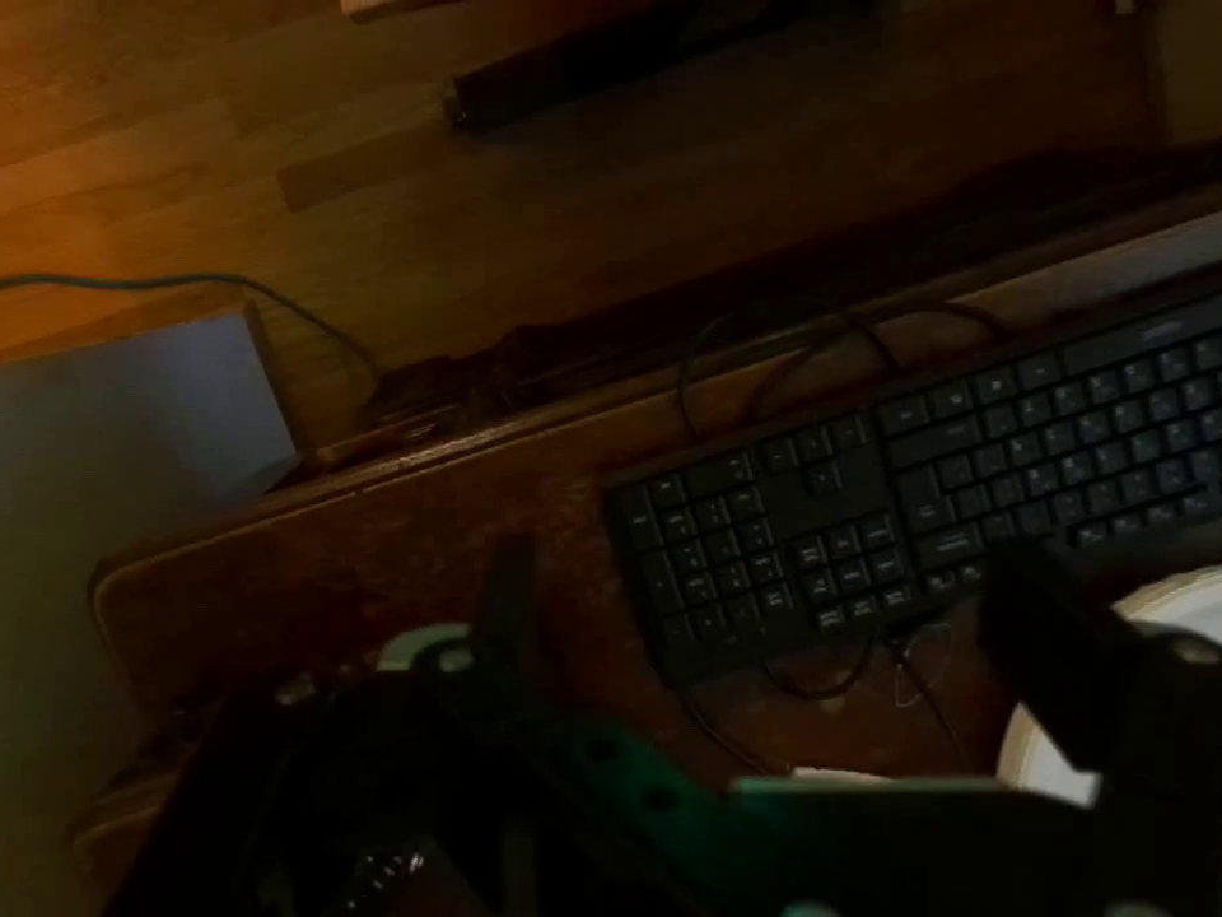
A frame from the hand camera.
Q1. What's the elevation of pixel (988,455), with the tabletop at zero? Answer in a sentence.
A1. It's 2.2 centimeters up.

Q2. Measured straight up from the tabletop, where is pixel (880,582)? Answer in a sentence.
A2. Its height is 2.4 centimeters.

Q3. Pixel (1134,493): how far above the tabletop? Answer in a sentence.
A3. Its height is 2.3 centimeters.

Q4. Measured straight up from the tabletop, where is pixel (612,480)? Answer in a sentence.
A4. It's 2.0 centimeters up.

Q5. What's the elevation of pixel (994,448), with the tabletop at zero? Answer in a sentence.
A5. Its height is 2.2 centimeters.

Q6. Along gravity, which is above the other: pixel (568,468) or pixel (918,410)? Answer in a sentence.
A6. It's pixel (918,410).

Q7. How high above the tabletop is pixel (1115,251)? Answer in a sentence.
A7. It's 0.0 centimeters up.

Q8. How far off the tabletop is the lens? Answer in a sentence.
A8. The camera is at 51.4 centimeters.

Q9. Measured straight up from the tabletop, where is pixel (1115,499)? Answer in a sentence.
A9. It's 2.3 centimeters up.

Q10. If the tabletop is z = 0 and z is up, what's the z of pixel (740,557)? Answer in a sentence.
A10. It's 2.4 centimeters up.

